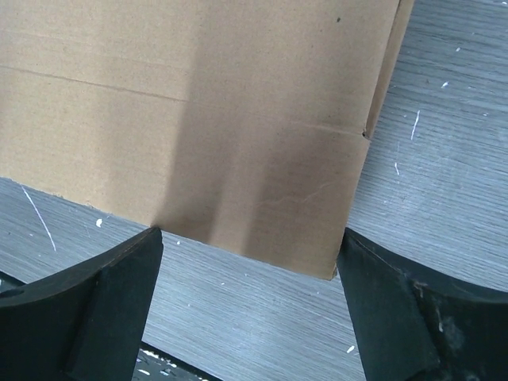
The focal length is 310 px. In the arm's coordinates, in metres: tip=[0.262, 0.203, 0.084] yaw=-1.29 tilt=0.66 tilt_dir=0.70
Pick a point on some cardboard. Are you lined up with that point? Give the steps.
Cardboard: pixel (214, 122)
Spot straight below the gripper: (245, 231)
Gap right in the picture ≈ -0.009 m
Gap up in the picture ≈ 0.051 m
Picture right, in the arm's axes = (cos(yaw), sin(yaw)) = (cos(-1.29), sin(-1.29)) = (0.277, -0.961)
Picture up, in the arm's axes = (-sin(yaw), cos(yaw)) = (0.961, 0.277)
Move = gap right × picture right + gap up × picture up = -0.009 × (0.277, -0.961) + 0.051 × (0.961, 0.277) = (0.047, 0.023) m
New position = tip + move = (0.262, 0.203) + (0.047, 0.023) = (0.309, 0.226) m
Distance to move = √(0.047² + 0.023²) = 0.052 m
Lined up (within 0.02 m)? 0.052 ≥ 0.02, so no
